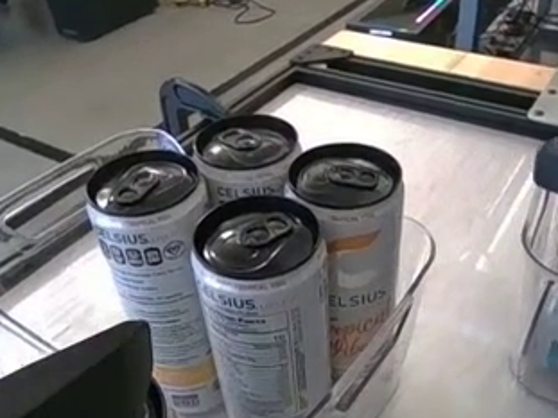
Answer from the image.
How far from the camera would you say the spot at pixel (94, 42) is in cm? around 354 cm
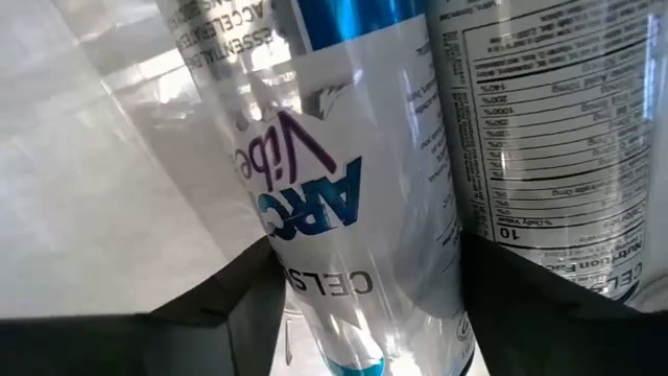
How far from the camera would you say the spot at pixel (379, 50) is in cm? around 6 cm
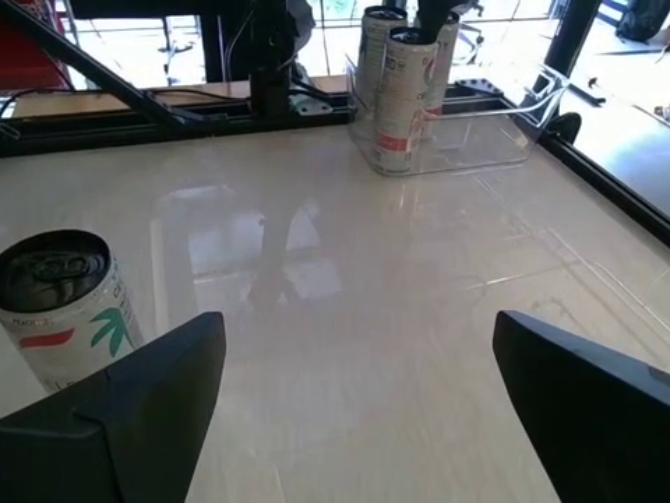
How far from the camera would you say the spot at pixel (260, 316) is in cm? around 40 cm
